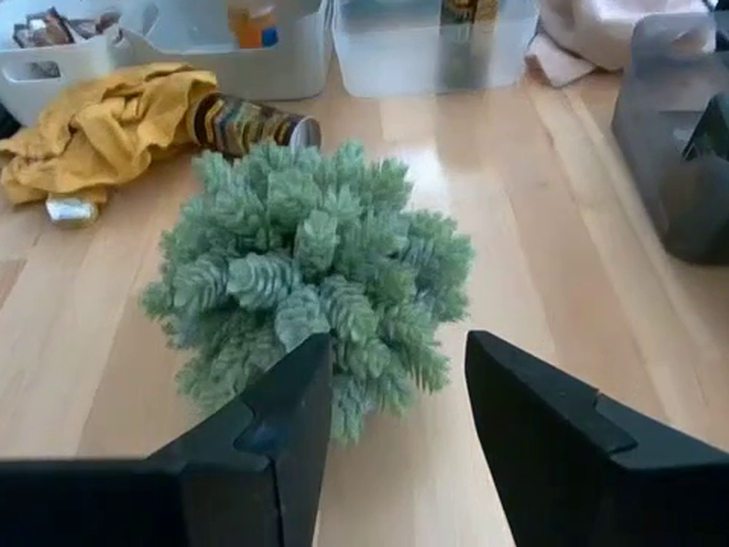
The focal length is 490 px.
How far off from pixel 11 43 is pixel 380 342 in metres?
0.543

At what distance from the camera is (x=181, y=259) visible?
21.0 centimetres

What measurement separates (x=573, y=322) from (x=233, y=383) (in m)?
0.215

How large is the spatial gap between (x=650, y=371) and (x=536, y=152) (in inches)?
8.17

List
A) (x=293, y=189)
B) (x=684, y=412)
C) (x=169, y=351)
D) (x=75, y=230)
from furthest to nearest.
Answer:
(x=75, y=230), (x=169, y=351), (x=684, y=412), (x=293, y=189)

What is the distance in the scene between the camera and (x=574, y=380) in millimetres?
81

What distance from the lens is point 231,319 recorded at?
0.212 metres

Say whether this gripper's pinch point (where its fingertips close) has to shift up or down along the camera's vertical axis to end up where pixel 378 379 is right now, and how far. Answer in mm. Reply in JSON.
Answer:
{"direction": "down", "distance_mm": 25}

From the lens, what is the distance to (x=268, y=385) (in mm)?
78

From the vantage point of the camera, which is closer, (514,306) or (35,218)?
(514,306)

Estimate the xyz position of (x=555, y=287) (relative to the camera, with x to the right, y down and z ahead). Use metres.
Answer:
(0.125, 0.009, 0.331)

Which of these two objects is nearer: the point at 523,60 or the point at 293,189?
the point at 293,189

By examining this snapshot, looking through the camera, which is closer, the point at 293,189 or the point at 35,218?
the point at 293,189

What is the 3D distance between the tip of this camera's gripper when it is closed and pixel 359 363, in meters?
0.089

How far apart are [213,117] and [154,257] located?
129 mm

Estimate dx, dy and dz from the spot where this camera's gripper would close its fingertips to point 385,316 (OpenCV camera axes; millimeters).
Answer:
(2, -1, 95)

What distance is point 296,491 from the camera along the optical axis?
2.78 inches

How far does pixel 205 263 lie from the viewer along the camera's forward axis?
197 millimetres

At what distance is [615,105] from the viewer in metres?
0.429

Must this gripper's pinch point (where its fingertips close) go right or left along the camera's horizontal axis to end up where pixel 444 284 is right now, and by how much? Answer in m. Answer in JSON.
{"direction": "right", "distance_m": 0.028}

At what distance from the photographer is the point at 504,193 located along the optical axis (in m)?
0.391

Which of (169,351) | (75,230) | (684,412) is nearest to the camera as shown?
(684,412)

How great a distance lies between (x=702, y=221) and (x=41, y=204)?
49.8 cm

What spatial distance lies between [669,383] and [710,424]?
2.7 centimetres

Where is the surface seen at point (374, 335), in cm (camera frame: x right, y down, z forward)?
(0.4, 2.4, 19.8)

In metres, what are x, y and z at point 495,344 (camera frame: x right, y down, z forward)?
(0.026, 0.014, 0.099)

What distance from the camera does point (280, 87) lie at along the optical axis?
1.579 feet
